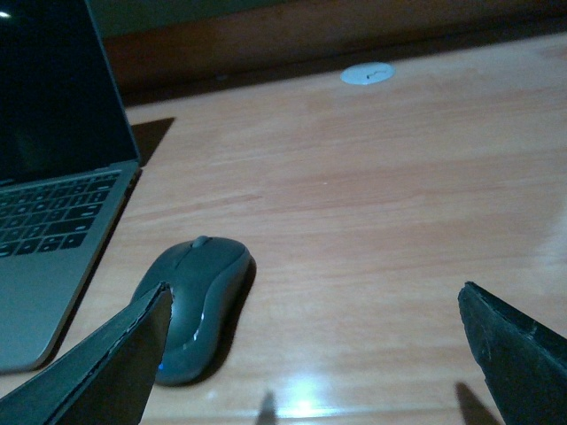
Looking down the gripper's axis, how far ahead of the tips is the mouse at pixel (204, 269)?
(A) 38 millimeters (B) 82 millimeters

B

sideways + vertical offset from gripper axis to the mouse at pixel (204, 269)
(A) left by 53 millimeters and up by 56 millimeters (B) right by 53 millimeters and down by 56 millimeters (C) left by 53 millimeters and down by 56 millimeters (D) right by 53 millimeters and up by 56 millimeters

C

